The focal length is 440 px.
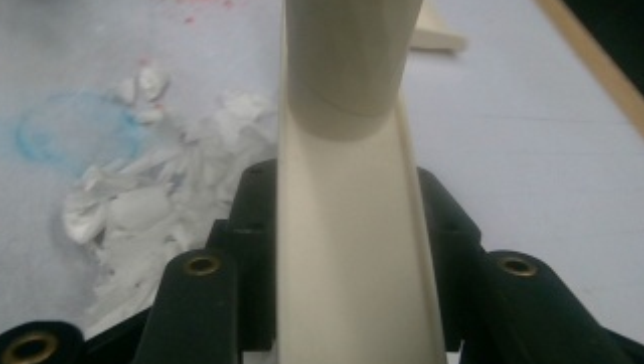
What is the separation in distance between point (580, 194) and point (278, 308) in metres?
0.266

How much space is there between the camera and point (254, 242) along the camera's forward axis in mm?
80

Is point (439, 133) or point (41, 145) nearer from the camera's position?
point (41, 145)

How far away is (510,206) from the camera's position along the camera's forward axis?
0.813 ft

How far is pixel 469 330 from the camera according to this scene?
0.248 feet

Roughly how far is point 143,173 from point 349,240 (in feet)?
0.408

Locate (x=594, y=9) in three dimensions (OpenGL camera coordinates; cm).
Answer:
(76.7, 48.9, -127.1)

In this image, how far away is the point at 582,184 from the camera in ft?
0.938

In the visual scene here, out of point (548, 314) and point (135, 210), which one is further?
point (135, 210)

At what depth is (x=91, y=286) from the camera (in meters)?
0.146

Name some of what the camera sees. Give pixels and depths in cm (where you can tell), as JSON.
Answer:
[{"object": "brush", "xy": [347, 145], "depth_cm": 9.2}, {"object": "faint blue ring", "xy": [77, 129]}]

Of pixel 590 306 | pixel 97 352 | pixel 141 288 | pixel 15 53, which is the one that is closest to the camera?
pixel 97 352

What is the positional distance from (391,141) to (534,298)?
0.136 feet

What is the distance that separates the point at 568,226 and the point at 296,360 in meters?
0.237

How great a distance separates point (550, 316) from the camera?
0.062m

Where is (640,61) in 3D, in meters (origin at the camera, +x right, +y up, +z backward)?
(0.988, 0.375, -1.405)

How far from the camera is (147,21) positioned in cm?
22.8

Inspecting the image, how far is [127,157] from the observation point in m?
0.178
